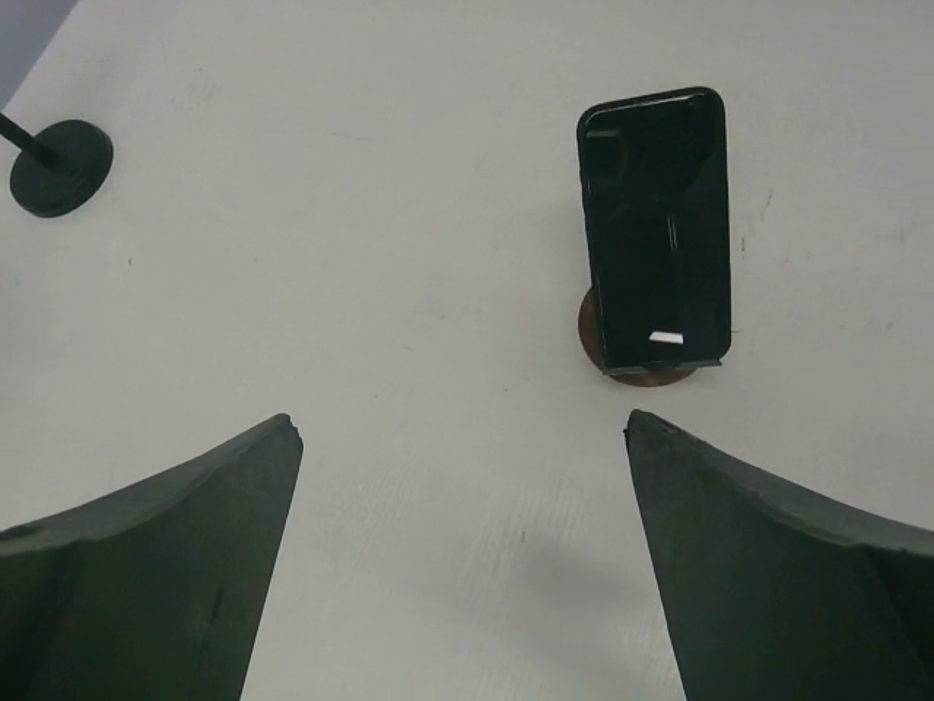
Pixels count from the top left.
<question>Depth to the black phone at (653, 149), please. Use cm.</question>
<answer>approximately 30.0 centimeters</answer>
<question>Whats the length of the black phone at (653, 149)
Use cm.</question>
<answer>approximately 14.8 centimeters</answer>
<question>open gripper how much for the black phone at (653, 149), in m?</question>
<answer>approximately 0.075 meters</answer>
